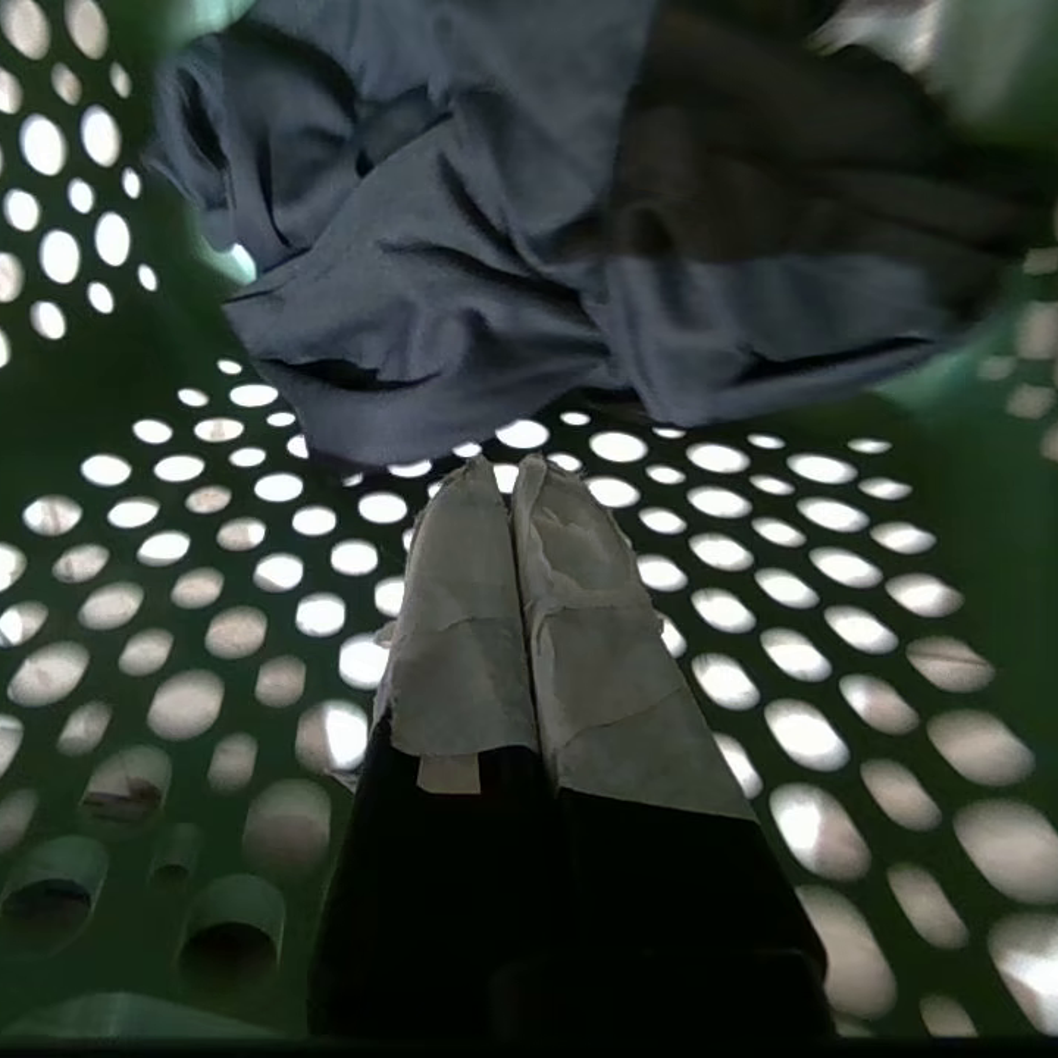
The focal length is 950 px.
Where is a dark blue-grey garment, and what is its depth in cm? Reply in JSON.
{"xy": [559, 196], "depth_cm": 26.6}
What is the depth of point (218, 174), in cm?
33.5
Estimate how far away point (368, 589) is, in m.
0.267
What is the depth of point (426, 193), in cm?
27.3
